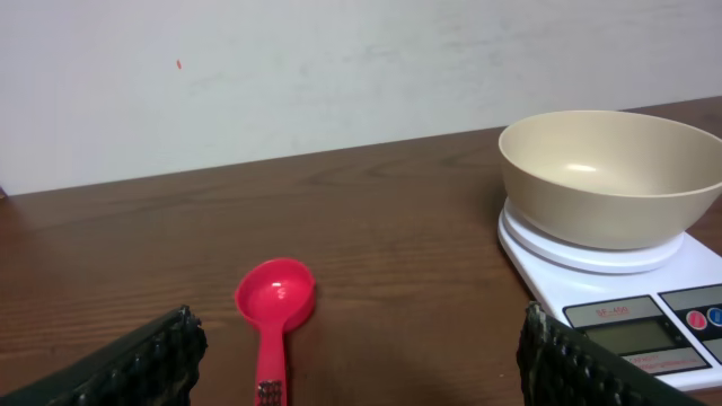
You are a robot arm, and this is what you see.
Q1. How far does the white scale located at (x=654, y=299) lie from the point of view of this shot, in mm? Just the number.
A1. 264

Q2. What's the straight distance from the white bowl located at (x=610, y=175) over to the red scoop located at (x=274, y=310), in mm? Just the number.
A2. 348

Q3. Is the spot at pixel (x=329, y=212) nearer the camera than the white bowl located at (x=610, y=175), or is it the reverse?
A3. white bowl located at (x=610, y=175)

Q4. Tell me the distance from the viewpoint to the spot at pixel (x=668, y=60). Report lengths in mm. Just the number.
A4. 594

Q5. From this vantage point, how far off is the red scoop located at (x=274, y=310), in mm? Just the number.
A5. 310

